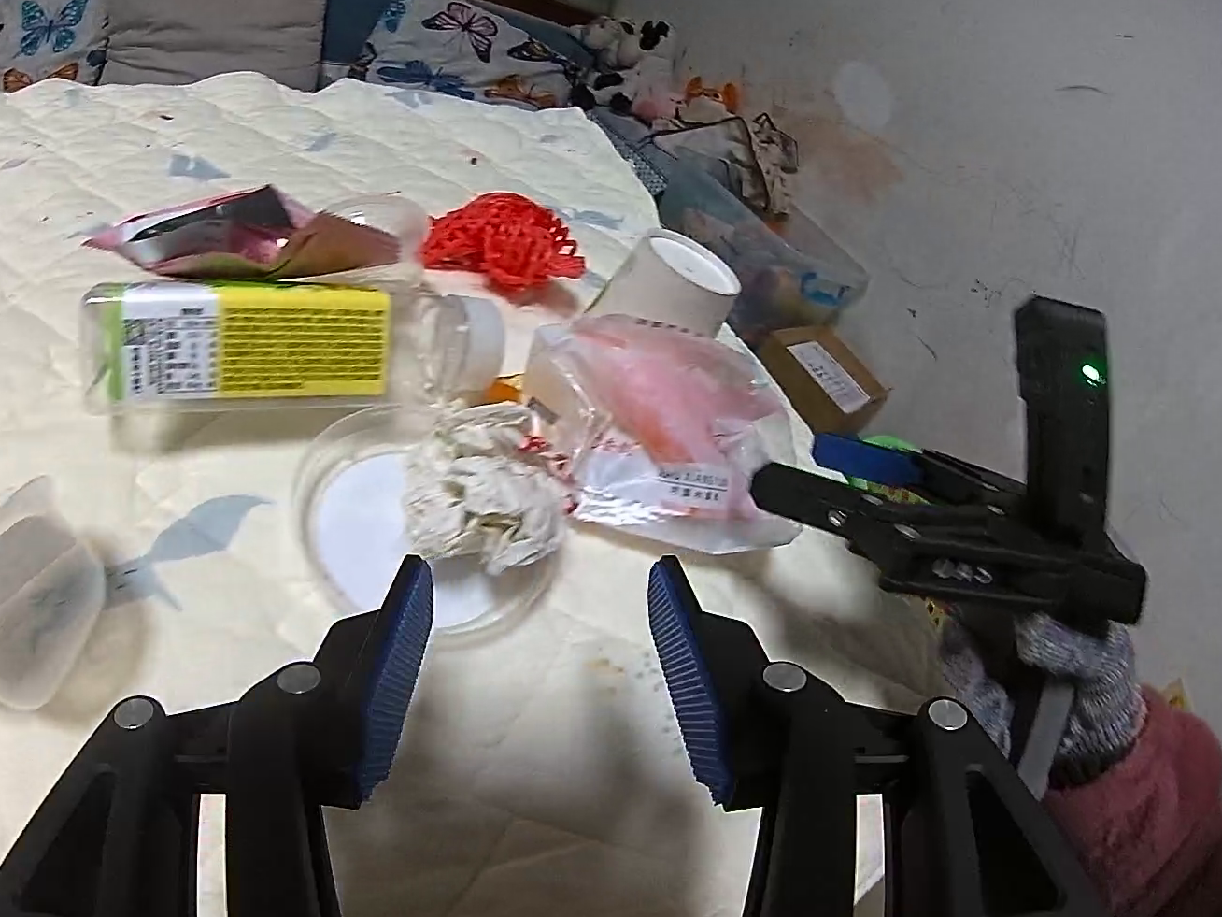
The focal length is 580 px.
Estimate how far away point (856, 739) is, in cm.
6.6
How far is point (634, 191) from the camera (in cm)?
50.9
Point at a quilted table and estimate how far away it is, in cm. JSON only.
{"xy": [73, 164], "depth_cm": 26.9}
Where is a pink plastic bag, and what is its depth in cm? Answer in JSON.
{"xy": [661, 426], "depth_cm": 22.7}
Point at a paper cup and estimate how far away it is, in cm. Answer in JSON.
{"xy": [671, 286], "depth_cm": 24.5}
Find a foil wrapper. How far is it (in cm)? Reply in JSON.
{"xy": [213, 239], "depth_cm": 17.6}
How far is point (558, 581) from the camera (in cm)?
21.3
